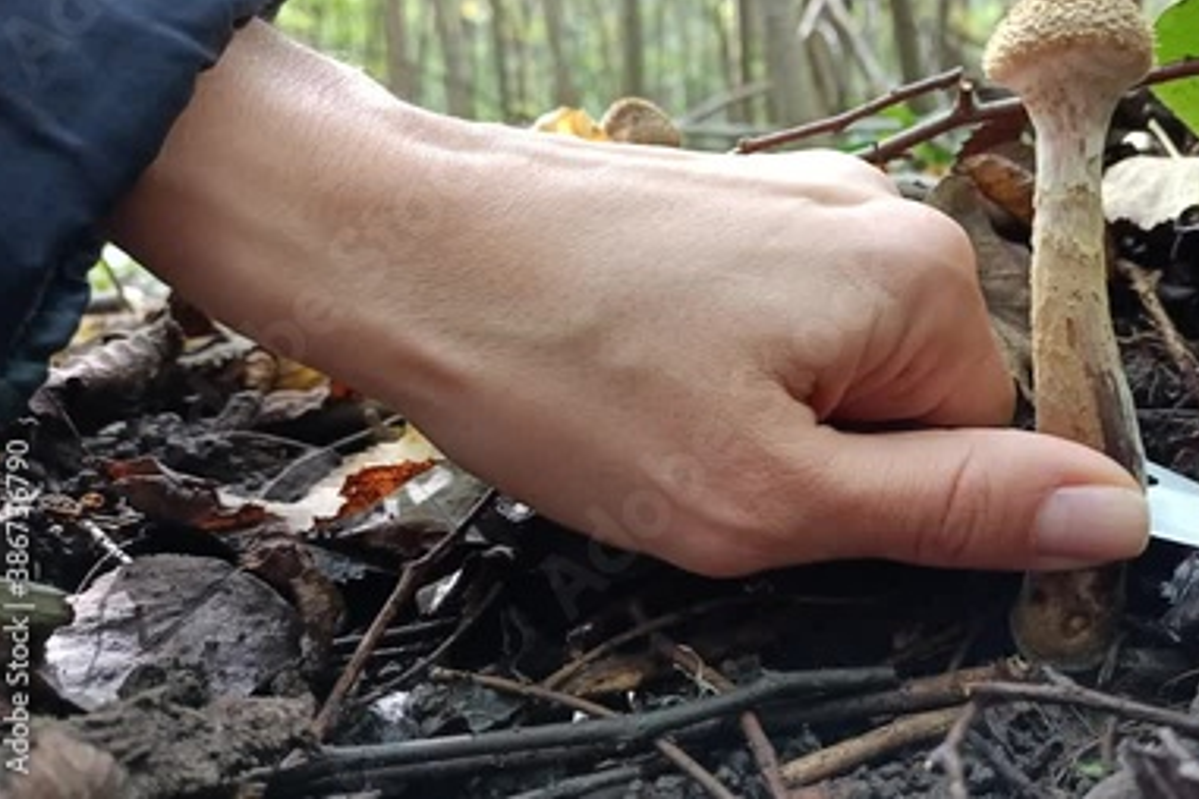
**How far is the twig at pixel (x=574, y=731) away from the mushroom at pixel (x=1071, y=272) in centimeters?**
Best guess: 12.8 centimeters.

